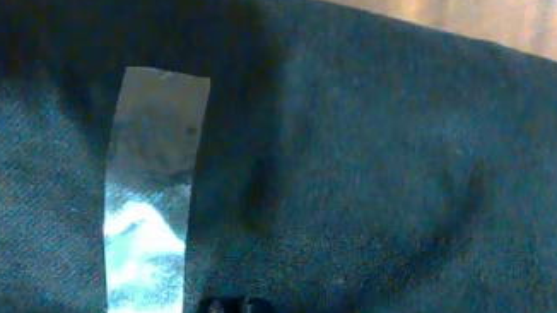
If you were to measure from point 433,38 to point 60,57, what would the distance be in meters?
0.074

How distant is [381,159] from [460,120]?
0.052 ft

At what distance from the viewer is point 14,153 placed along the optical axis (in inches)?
4.49

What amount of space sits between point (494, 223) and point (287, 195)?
39 mm

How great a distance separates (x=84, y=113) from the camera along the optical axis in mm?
112

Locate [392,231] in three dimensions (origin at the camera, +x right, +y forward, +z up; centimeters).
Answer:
(2.1, 10.8, -1.4)

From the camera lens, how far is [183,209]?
0.112 metres

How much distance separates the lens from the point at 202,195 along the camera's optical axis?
111mm

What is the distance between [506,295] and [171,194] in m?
0.067

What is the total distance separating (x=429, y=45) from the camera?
0.102 m

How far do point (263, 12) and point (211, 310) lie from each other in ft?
0.180

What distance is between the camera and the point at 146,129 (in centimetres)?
11.1

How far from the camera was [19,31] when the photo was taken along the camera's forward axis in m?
0.111

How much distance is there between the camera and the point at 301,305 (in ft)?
0.364

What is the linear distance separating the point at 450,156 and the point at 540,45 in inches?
0.99

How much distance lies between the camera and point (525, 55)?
3.94 inches

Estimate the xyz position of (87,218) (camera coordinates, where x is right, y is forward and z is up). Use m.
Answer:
(-0.040, 0.116, -0.013)

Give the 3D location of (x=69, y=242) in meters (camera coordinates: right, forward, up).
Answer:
(-0.045, 0.118, -0.018)
